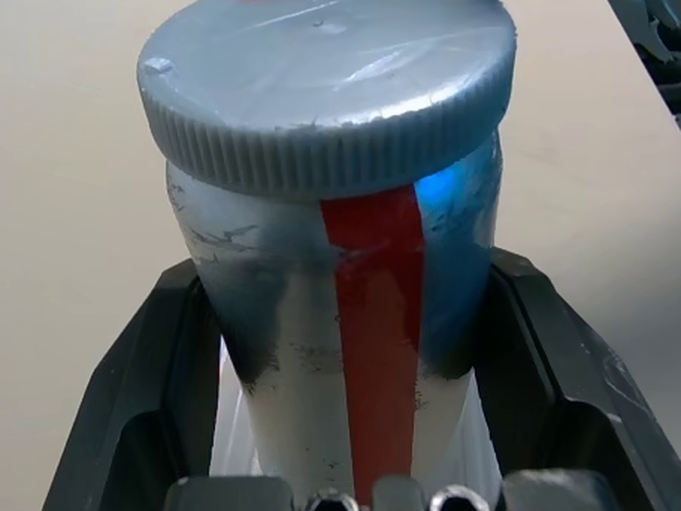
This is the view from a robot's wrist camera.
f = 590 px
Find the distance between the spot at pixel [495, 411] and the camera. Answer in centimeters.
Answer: ~11.7 cm
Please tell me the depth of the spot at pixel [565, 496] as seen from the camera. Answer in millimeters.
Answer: ~70 mm
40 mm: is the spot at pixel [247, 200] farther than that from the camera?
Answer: yes
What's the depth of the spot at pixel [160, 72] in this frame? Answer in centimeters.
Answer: ~8.8 cm
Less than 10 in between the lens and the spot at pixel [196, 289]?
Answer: yes
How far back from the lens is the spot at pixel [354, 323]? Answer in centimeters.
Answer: ~9.9 cm
